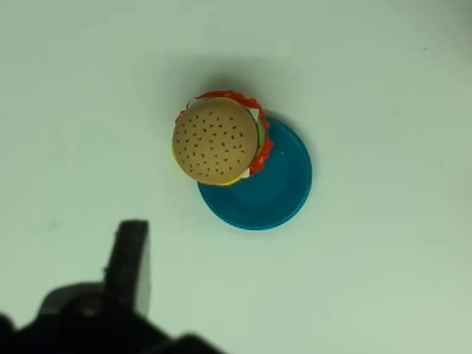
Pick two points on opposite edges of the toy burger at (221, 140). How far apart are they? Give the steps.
True size: about 7.2 cm
Edges: (202, 94), (238, 180)
Apparent size = sqrt((238 - 202)^2 + (180 - 94)^2) = 93 px
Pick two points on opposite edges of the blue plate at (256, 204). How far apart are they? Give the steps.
True size: about 9.4 cm
Edges: (225, 220), (303, 144)
Apparent size = sqrt((303 - 225)^2 + (220 - 144)^2) = 109 px
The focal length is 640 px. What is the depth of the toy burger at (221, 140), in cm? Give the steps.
Distance from the camera = focal length * true size / apparent size = 640 * 7.2 / 93 = 49.5 cm
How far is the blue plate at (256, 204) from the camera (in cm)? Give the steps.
Distance from the camera = focal length * true size / apparent size = 640 * 9.4 / 109 = 55.2 cm
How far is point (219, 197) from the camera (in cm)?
55.5
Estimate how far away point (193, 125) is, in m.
0.486
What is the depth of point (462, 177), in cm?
51.5
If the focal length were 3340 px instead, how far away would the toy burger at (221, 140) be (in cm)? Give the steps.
Distance from the camera = focal length * true size / apparent size = 3340 * 7.2 / 93 = 258.6 cm
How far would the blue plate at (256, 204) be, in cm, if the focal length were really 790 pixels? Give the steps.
Distance from the camera = focal length * true size / apparent size = 790 * 9.4 / 109 = 68.1 cm
